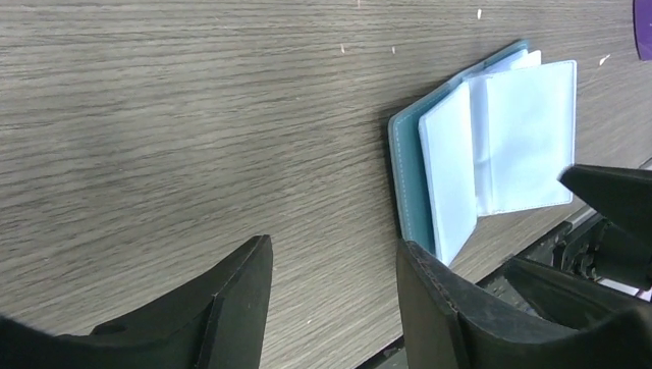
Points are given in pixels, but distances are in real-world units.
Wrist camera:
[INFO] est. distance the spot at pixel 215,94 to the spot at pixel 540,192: 21.9 cm.
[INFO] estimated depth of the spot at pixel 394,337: 27.1 cm.
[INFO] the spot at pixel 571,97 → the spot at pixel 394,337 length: 18.1 cm.
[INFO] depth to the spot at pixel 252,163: 17.8 cm.
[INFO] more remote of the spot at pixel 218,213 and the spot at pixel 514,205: The spot at pixel 514,205.
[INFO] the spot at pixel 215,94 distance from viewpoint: 16.2 cm.
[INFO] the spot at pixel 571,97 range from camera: 25.9 cm.
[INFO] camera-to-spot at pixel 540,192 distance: 28.1 cm.
